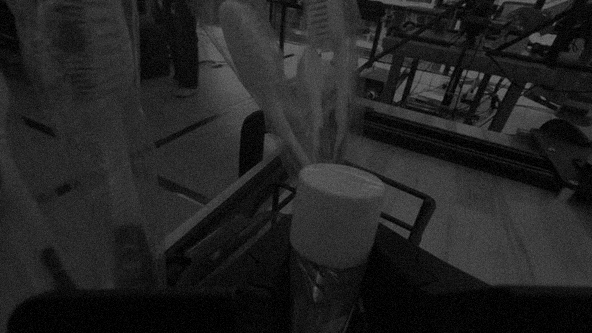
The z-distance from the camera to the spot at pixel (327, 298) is 0.08 m.
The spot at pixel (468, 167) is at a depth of 0.42 m.
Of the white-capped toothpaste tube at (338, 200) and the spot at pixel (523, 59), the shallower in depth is the white-capped toothpaste tube at (338, 200).
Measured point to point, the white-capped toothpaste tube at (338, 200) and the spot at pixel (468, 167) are 0.42 m apart.
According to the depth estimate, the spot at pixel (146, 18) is 3.18 m from the camera.
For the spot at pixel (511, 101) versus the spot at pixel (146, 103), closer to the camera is the spot at pixel (511, 101).
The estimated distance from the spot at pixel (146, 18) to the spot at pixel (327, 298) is 3.88 m.
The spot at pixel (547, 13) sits 1.44 m from the camera.
